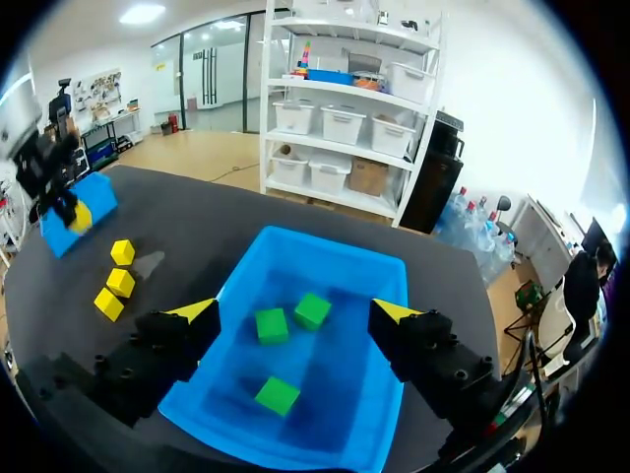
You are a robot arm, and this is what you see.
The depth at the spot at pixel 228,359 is 7.1 inches.
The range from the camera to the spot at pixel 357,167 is 56.7 inches.
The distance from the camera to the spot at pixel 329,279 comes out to 10.1 inches.
